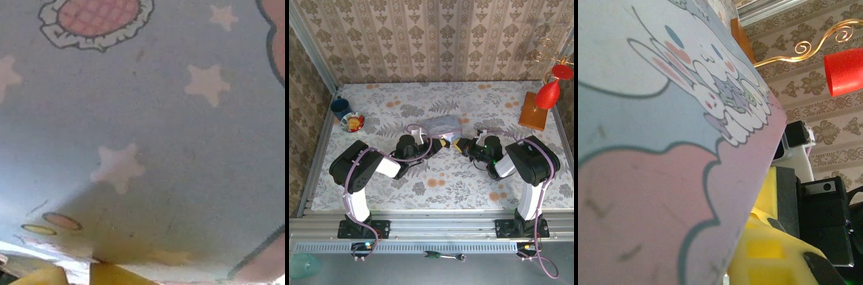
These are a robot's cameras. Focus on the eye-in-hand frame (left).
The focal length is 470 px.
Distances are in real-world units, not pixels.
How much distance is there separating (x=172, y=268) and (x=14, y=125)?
0.035 meters

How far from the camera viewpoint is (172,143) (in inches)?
2.53

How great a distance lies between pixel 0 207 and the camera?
2.53 inches

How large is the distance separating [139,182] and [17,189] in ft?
0.055

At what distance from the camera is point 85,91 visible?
0.205ft

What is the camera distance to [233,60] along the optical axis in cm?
6.9

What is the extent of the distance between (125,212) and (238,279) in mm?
23

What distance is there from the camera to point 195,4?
70 mm

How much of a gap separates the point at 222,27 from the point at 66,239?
0.129 feet

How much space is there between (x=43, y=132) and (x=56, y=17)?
17 millimetres

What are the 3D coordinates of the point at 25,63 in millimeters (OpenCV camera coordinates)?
(-16, -11, 61)

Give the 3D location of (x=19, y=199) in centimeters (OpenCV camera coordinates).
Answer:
(-1.7, 0.8, 6.3)

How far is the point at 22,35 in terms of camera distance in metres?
0.062

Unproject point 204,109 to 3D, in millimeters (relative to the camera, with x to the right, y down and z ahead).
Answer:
(8, -5, 66)

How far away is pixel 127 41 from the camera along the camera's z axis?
0.217 ft

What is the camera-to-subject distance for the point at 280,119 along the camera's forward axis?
6.7 centimetres

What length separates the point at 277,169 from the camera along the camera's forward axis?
66 millimetres

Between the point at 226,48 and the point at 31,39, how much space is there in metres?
0.028
